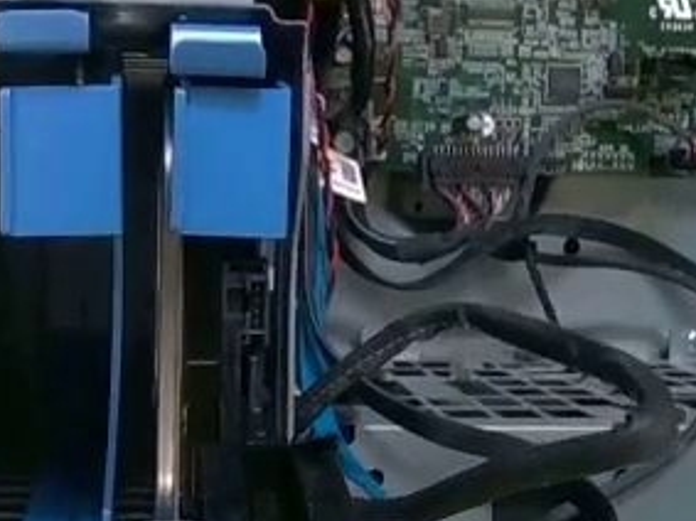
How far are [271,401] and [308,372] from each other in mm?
51

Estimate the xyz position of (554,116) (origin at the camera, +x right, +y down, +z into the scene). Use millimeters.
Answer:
(66, -47, 327)

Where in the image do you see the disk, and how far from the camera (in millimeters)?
(234,165), 169 millimeters

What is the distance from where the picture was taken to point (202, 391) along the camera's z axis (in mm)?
181

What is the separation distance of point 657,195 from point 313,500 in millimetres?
247

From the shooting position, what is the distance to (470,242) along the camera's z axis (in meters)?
0.316

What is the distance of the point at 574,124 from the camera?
32.8 cm

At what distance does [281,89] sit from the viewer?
0.172 meters

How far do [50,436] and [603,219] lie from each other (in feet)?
0.639

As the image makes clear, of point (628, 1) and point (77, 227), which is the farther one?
point (628, 1)

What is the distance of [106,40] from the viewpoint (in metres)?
0.169

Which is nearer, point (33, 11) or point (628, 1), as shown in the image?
point (33, 11)

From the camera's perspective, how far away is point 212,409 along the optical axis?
0.182 metres

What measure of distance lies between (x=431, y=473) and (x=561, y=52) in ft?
0.502

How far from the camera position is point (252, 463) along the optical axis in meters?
0.152

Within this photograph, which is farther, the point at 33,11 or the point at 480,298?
the point at 480,298

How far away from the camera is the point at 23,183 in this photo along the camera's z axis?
16.2cm

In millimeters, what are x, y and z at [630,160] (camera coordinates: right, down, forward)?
(91, -33, 335)
